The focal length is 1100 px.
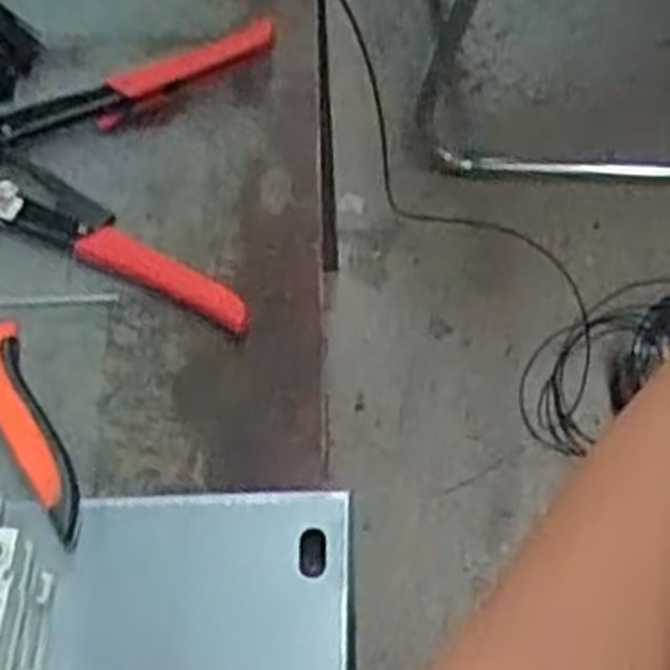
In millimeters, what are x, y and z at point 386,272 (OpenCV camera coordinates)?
(63, -74, 1332)

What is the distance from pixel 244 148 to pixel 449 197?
1011mm

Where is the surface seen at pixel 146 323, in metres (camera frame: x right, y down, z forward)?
(-0.080, -0.005, 0.491)

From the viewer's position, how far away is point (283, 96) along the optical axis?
54.9 centimetres

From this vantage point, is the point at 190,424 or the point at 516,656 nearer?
the point at 516,656

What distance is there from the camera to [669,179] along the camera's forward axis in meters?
1.43

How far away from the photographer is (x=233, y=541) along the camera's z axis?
0.43 m

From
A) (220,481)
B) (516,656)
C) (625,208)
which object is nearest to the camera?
(516,656)

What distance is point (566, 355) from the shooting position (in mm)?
1205

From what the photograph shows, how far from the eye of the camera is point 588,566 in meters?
0.27

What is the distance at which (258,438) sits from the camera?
0.46 metres

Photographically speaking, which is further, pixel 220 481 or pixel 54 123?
pixel 54 123

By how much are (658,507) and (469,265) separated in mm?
1033

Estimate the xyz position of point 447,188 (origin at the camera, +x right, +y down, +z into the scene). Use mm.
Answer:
(153, -197, 1495)

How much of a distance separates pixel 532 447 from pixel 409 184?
453 millimetres

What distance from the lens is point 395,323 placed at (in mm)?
1310

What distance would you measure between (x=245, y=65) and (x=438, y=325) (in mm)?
793

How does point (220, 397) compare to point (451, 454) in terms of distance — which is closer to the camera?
point (220, 397)

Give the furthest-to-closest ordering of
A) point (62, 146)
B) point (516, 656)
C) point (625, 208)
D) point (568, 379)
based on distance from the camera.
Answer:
point (625, 208) → point (568, 379) → point (62, 146) → point (516, 656)

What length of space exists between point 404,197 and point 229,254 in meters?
1.02

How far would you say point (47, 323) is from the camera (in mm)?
484

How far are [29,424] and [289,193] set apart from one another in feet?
0.53

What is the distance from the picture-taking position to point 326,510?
0.43 m
